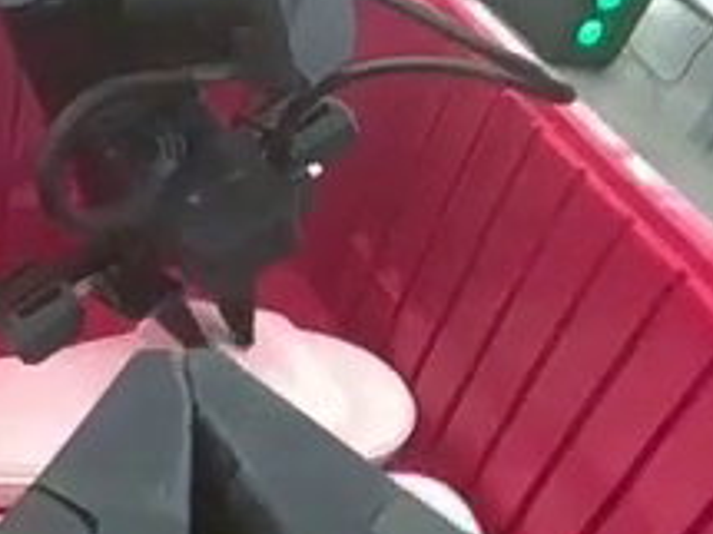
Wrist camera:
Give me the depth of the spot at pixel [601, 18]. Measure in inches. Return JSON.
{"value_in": 147.4}

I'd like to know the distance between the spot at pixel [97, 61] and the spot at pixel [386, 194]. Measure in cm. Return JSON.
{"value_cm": 24.0}

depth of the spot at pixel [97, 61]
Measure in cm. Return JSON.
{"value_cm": 40.9}

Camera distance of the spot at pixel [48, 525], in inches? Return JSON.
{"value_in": 2.7}

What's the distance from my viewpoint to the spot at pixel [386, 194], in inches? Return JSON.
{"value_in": 24.3}

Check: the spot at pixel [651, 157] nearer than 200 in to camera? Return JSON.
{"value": true}

